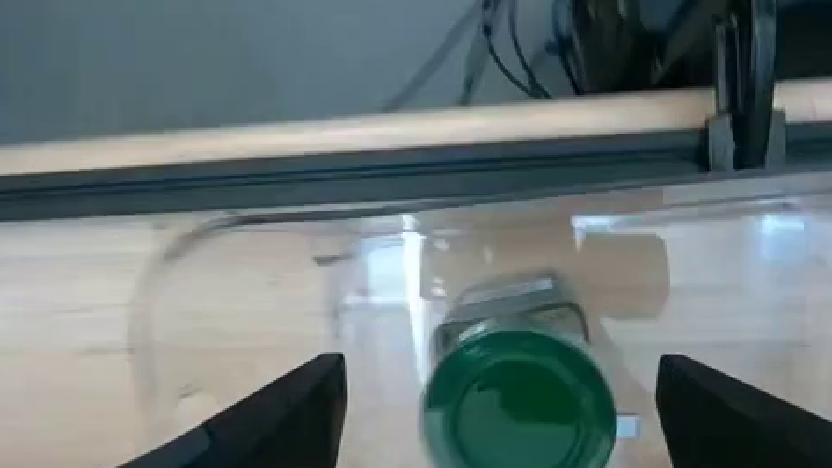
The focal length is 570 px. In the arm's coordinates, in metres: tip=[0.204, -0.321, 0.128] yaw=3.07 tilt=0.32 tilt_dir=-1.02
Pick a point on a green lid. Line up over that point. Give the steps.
Green lid: at (518, 407)
Spot straight below the gripper: (511, 349)
Error right in the picture ≈ 0.002 m
Error up in the picture ≈ -0.013 m
Picture right, in the arm's axes = (cos(yaw), sin(yaw)) = (cos(3.07), sin(3.07)) = (-0.997, 0.072)
Picture up, in the arm's axes = (-sin(yaw), cos(yaw)) = (-0.072, -0.997)
Move = error right × picture right + error up × picture up = 0.002 × (-0.997, 0.072) + (-0.013) × (-0.072, -0.997) = (-0.001, 0.013) m
Goal = tip + move = (0.204, -0.321) + (-0.001, 0.013) = (0.203, -0.308) m
Length of the move = √((-0.001)² + 0.013²) = 0.013 m
Lined up before the move (within 0.02 m)? 0.013 < 0.02, so yes
